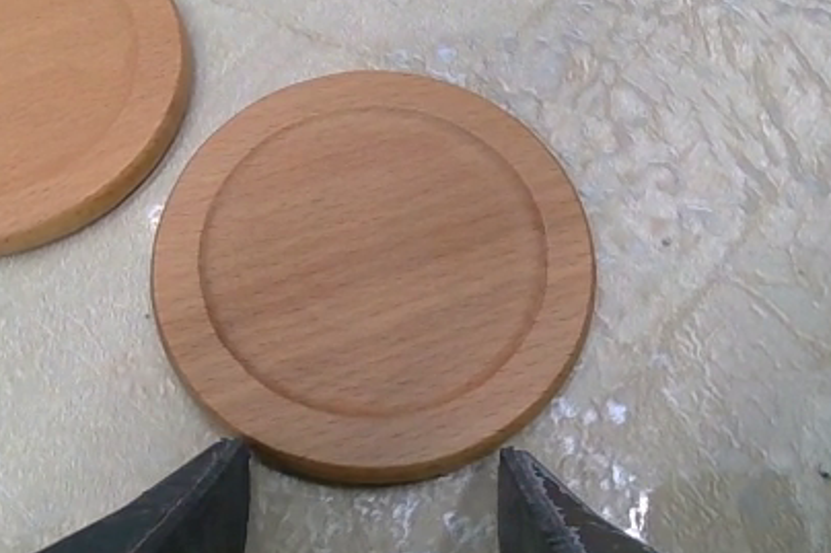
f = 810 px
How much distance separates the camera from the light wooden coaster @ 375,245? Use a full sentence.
The distance between the camera and the light wooden coaster @ 375,245 comes out to 165 mm.
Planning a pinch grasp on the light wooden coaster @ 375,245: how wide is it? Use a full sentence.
The light wooden coaster @ 375,245 is approximately 90 mm in width.
